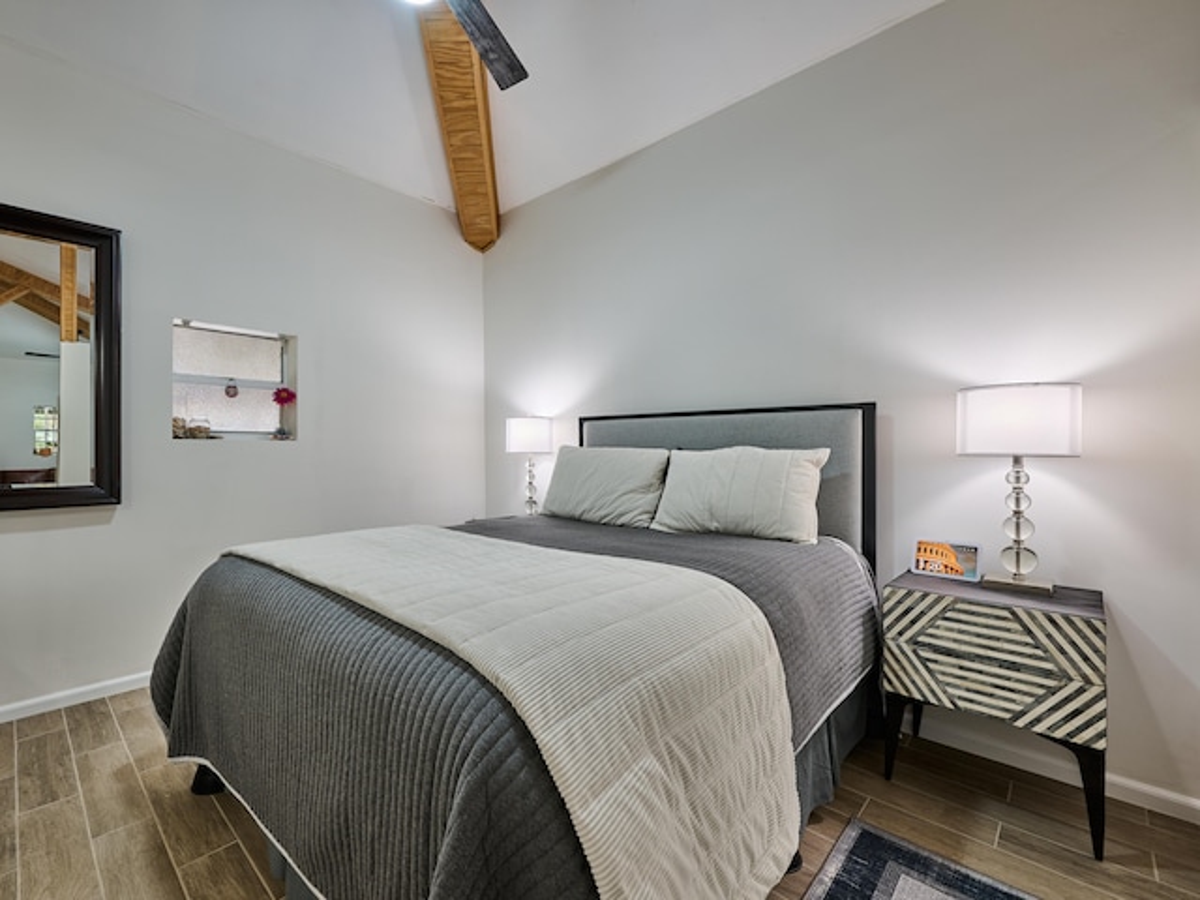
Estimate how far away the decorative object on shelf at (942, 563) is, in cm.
189.4
